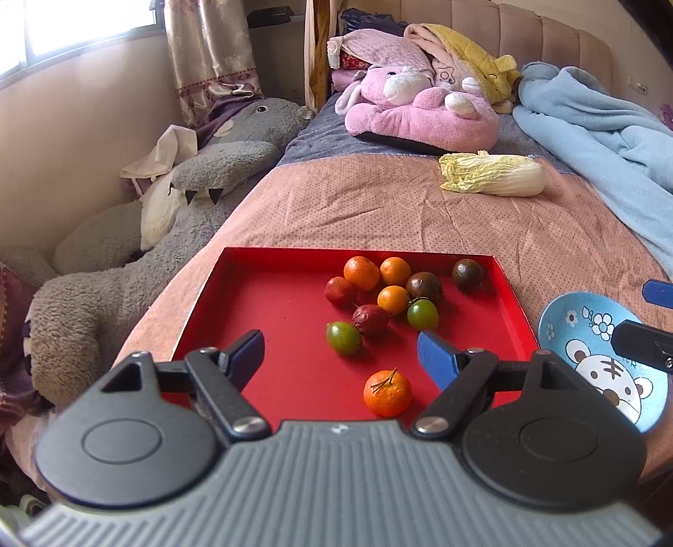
Prompt: Point to a grey plush.
Response: (177, 211)

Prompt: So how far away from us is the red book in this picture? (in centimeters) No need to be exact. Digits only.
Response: Can't see any red book.

Prompt: Find the lone mandarin. Give the pixel, then the depth in centimeters.
Response: (387, 392), 22 cm

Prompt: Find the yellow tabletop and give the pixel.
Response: Not in frame.

Prompt: How far are pixel (239, 96) and pixel (558, 237) from each other? (in centimeters) No need to be exact. Digits only.
Response: 135

Prompt: Compute the norm of the vector from pixel (402, 194) to the napa cabbage @ (492, 179). (in centimeters) No need to be exact. Digits only.
Response: 17

